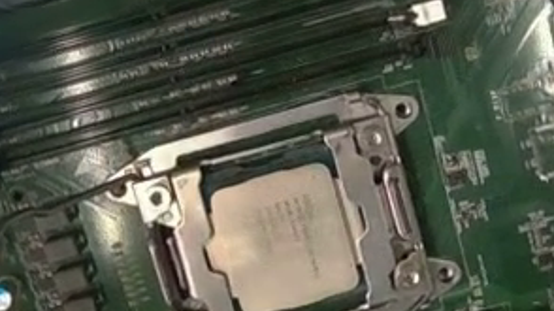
Q: More than 60 mm wide: is that true of the cpu at [283, 240]? Yes or no?
A: no
Q: Give me the depth of the cpu at [283, 240]. Answer in a sentence.
A: I'd estimate 235 mm.
